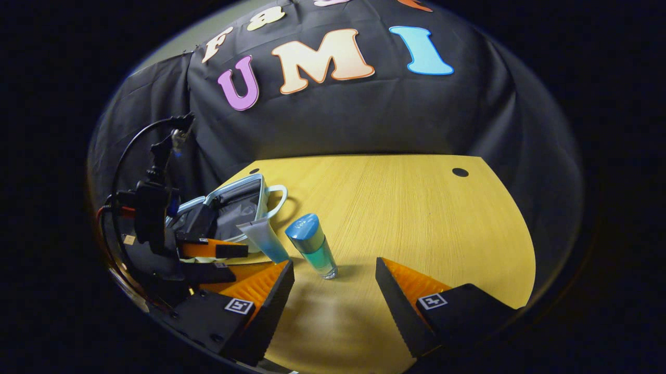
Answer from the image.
Using depth, how far is point (382, 77) from point (445, 276)?
About 63.4 cm
I'd like the distance from the camera to point (272, 100).
About 56.9 cm
For this image, is point (373, 257) less than 20 cm away from the camera? (Y/N)
N
Is point (319, 204) or is point (455, 236) the farther one from the camera?
Point (319, 204)
Which is at a greater distance from the camera, point (445, 276) or point (433, 167)?
Point (433, 167)
Can you estimate how far point (373, 257) is from point (319, 204)?
About 21.8 cm
